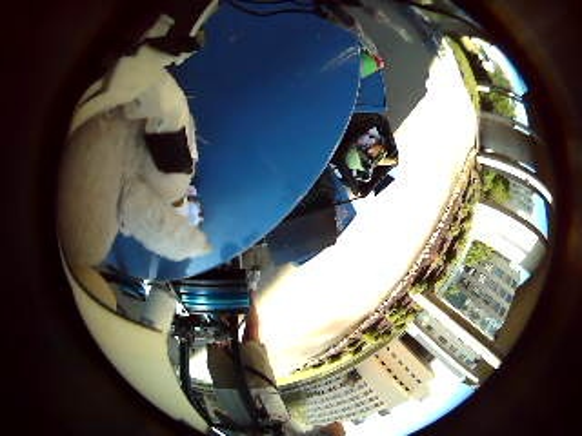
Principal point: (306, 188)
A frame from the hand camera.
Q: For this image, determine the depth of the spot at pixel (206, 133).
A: ~17.0 cm
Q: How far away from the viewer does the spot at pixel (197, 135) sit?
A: ~16.5 cm
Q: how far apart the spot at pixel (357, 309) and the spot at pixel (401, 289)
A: ~182.4 cm
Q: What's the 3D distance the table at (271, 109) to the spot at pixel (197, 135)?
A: ~12.7 cm
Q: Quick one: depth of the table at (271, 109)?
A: ~19.6 cm
